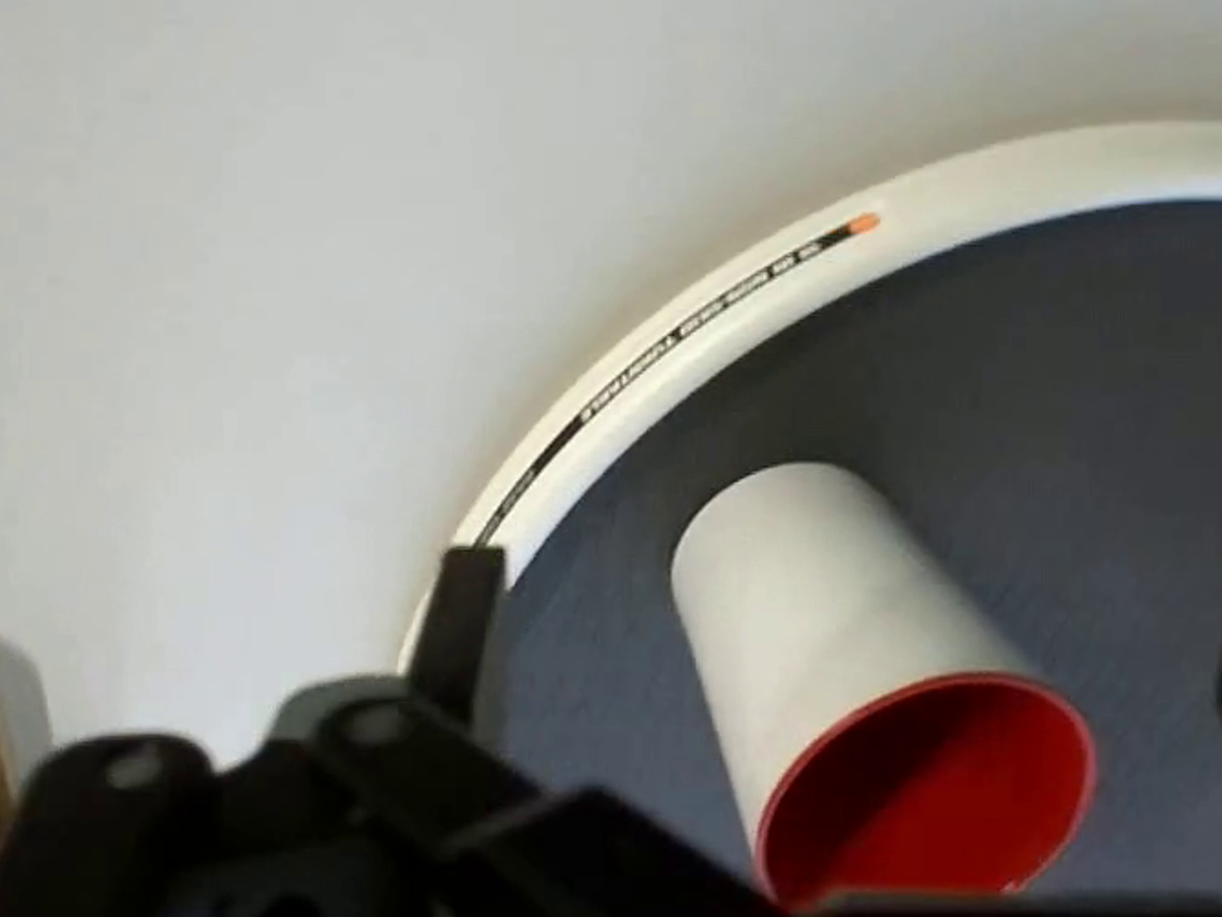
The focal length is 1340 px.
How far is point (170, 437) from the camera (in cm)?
37.0
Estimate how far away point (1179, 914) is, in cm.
9.6
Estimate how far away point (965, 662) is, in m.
0.310
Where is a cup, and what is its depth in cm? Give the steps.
Location: (906, 751)
Endpoints: (716, 732), (1010, 643)
Apparent size = sqrt((1010 - 716)^2 + (732 - 643)^2) = 307 px
Physical size ≈ 7.8 cm
Distance from the camera = focal length * physical size / apparent size = 1340 * 7.8 / 307 = 34.0 cm
